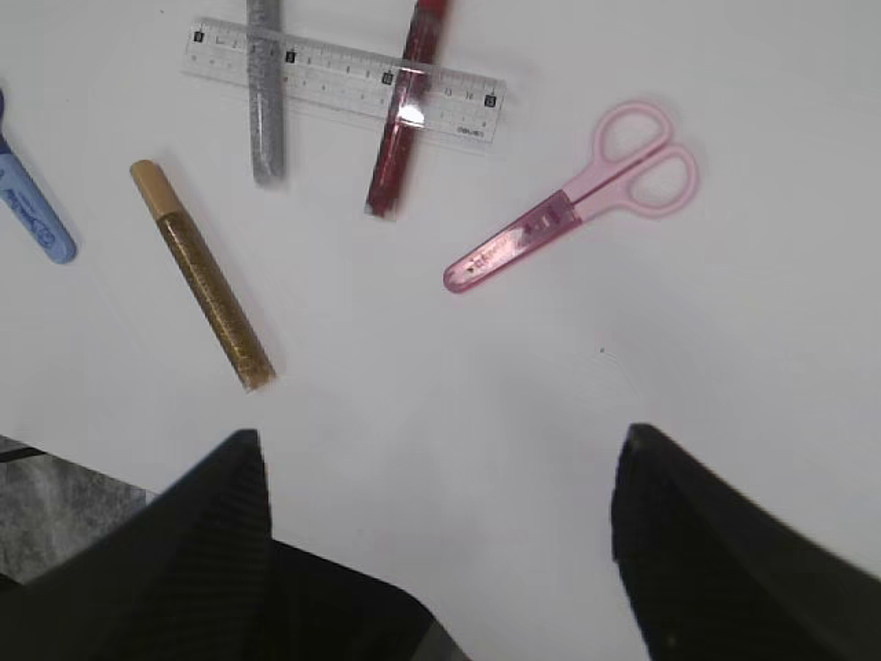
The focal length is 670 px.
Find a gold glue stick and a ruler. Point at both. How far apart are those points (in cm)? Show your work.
Gold glue stick: at (197, 265), depth ≈ 33.8 cm
Ruler: at (335, 76), depth ≈ 32.1 cm
Difference across the image ≈ 11.3 cm
Depth difference = 33.8 - 32.1 = 1.7 cm
Distance = sqrt(difference across the image^2 + depth difference^2) = sqrt(11.3^2 + 1.7^2) = 11.4 cm
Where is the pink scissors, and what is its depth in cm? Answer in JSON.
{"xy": [600, 189], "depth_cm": 30.5}
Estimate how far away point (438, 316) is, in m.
0.324
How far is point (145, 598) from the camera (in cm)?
7.3
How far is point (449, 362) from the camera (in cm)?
32.2
